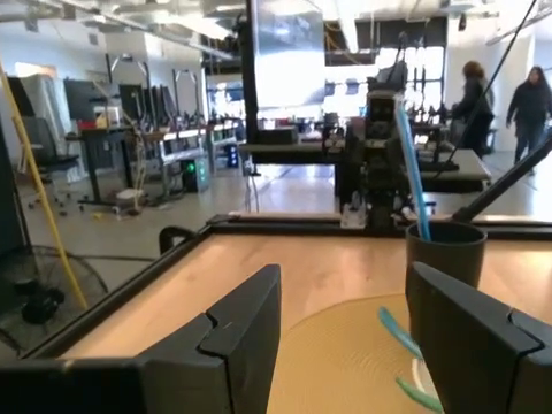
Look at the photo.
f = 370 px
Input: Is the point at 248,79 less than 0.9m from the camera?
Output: no
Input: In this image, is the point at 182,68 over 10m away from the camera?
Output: no
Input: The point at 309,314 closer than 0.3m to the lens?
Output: no
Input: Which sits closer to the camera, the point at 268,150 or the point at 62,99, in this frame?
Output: Of the point at 268,150 and the point at 62,99, the one in front from the camera's view is the point at 268,150.
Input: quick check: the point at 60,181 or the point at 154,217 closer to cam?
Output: Of the two, the point at 60,181 and the point at 154,217, the one nearest the camera is the point at 154,217.
